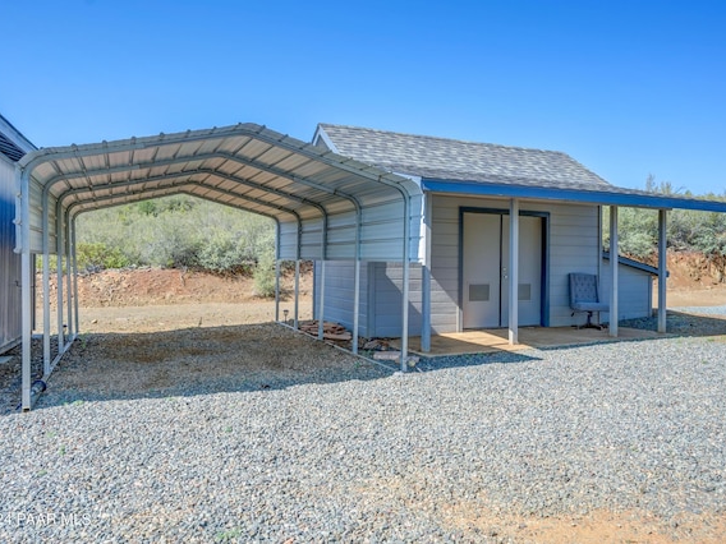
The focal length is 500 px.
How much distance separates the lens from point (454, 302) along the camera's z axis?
9315 mm

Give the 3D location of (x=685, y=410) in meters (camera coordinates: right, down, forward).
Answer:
(3.06, 1.32, 4.70)

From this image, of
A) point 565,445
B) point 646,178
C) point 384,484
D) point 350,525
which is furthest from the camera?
point 646,178

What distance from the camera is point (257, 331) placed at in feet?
32.6

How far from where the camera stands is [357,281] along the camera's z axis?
753 cm

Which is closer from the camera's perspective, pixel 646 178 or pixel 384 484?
pixel 384 484

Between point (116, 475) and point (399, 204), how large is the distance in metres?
4.39

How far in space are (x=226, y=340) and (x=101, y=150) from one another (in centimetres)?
453

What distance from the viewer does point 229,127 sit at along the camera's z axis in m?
5.43

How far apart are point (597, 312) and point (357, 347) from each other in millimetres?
5667

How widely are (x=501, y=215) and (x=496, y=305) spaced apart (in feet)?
5.80

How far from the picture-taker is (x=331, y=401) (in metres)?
4.96

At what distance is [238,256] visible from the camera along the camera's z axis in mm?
17904

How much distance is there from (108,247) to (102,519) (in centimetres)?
1644

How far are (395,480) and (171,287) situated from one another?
1447 cm

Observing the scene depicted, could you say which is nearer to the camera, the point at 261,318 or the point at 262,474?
the point at 262,474

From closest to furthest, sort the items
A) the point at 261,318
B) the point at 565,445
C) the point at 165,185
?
the point at 565,445 < the point at 165,185 < the point at 261,318

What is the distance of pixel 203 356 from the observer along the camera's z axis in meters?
7.29

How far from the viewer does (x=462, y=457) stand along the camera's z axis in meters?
3.53

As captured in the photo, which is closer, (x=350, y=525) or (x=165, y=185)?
(x=350, y=525)

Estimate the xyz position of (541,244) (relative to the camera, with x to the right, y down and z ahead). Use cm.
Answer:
(360, -55, 1006)

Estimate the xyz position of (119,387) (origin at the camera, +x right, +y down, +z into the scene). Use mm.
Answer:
(-2611, 1242, 5461)

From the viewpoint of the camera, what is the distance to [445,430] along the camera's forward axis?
4.10 meters
